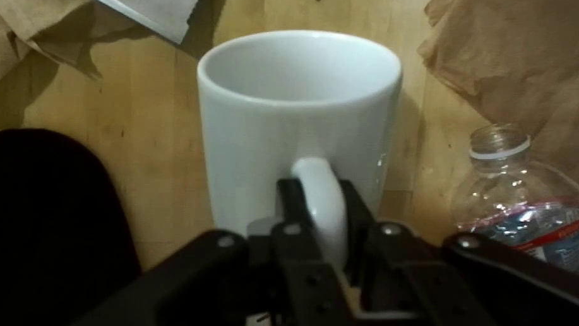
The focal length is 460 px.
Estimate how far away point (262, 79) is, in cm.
20.3
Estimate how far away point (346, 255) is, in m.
0.141
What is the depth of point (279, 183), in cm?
16.3
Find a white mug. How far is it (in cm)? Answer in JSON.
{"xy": [299, 85], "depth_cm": 20.6}
